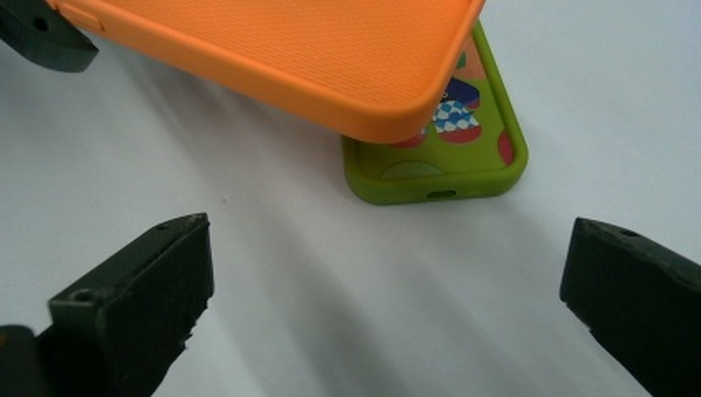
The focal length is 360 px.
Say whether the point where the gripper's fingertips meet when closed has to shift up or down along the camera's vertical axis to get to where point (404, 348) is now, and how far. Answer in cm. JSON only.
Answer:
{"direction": "down", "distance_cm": 4.4}

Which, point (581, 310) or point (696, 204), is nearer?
point (581, 310)

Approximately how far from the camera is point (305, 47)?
0.339ft

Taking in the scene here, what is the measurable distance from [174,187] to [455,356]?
0.135 meters

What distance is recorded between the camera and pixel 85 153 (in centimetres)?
17.1

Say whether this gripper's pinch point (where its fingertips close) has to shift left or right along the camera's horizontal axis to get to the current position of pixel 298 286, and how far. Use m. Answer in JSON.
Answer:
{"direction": "left", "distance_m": 0.029}

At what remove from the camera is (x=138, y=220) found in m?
0.154

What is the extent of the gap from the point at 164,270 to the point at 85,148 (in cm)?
14.7

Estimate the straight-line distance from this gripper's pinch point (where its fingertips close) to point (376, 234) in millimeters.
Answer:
33

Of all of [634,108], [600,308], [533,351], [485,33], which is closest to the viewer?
[600,308]

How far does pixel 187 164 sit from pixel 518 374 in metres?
0.158

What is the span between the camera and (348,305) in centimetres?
13.4

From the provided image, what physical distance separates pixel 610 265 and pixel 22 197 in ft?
0.728

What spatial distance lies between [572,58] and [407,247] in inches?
5.32

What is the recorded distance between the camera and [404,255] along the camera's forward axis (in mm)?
141

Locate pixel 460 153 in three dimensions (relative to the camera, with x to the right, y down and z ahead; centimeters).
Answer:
(4.6, -1.9, 14.7)

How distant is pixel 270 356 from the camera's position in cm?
12.7

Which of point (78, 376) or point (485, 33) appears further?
point (485, 33)

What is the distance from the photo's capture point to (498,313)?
129 mm

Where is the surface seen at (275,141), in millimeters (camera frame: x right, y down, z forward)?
(-35, -27, 168)

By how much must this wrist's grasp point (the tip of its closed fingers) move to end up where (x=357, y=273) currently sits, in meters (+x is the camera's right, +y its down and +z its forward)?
(-0.006, 0.020, 0.026)

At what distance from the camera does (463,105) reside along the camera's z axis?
6.26 inches

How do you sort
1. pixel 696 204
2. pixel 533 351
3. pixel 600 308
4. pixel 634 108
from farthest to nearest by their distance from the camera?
pixel 634 108
pixel 696 204
pixel 533 351
pixel 600 308

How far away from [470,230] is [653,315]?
0.079 metres

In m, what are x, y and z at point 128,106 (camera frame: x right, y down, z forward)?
(-0.114, -0.048, 0.183)

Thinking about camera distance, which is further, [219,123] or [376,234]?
[219,123]

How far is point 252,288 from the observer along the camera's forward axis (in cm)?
13.8
